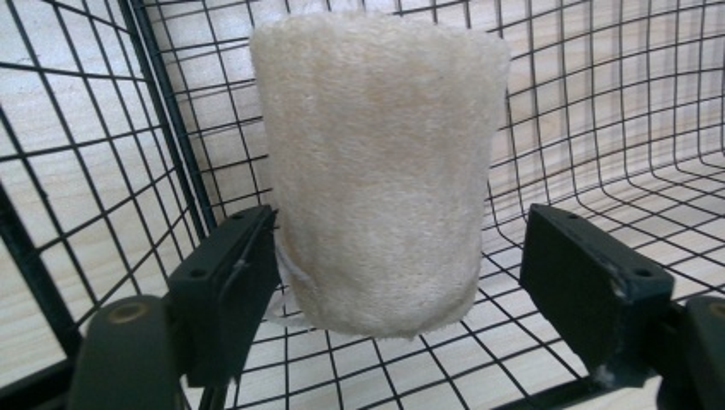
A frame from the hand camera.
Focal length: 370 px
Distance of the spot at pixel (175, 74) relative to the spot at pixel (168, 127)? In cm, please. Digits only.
1.7
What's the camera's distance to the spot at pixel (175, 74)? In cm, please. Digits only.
12.1
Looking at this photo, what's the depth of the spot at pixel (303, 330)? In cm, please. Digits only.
15.6
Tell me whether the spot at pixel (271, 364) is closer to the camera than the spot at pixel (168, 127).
No
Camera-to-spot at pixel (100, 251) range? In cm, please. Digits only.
13.1
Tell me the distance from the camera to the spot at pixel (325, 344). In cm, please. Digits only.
16.1
